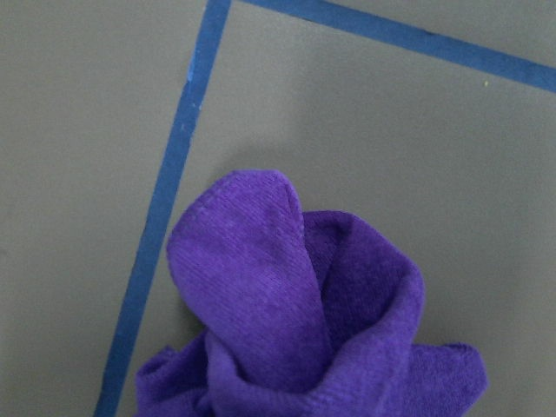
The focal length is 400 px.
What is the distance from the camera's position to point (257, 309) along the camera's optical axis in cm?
13.6

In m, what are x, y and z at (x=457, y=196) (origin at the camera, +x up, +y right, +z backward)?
(0.005, 0.079, -0.177)

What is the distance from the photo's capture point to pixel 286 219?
0.489ft

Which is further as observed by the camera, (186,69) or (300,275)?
(186,69)

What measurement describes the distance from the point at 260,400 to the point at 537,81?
173 millimetres

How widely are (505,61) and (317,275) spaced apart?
125 mm

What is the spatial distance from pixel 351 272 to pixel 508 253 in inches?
3.00

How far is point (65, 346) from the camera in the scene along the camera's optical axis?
178 mm

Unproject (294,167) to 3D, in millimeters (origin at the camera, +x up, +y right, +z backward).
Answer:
(18, 7, -176)

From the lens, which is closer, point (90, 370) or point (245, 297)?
point (245, 297)

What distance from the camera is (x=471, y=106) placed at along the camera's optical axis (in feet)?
0.577

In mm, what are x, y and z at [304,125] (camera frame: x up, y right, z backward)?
(36, 11, -176)

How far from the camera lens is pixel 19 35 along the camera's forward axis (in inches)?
6.84

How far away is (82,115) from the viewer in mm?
175

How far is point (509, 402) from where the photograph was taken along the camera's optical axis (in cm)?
18.1

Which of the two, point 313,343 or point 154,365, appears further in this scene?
point 154,365

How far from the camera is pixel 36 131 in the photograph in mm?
175

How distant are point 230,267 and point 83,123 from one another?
0.317 ft

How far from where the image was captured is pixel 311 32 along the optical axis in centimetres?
17.4

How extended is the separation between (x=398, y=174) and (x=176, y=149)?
9.8 cm

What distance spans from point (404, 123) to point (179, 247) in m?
0.109
